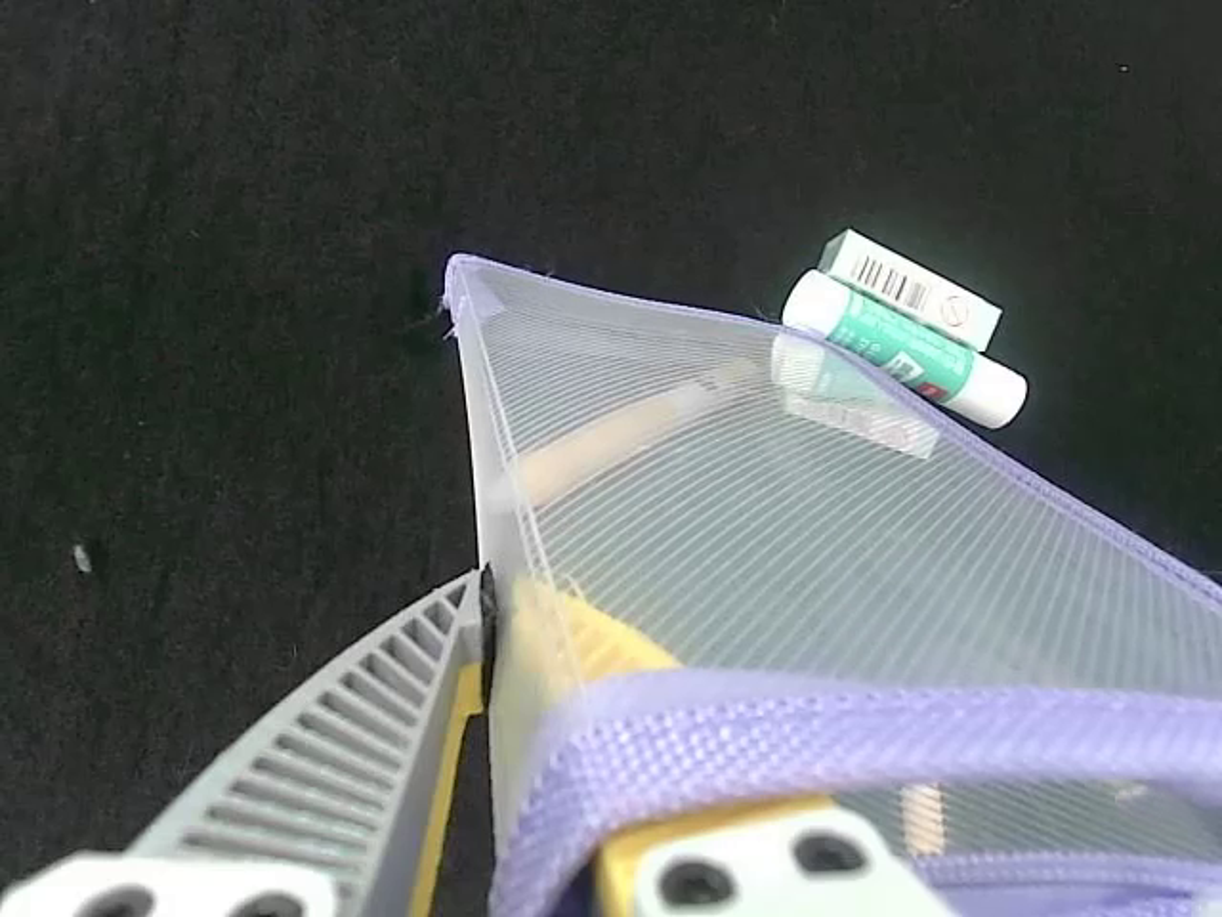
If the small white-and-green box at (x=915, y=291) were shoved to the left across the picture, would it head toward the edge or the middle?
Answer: the middle
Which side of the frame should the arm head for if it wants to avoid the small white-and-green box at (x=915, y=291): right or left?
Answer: left
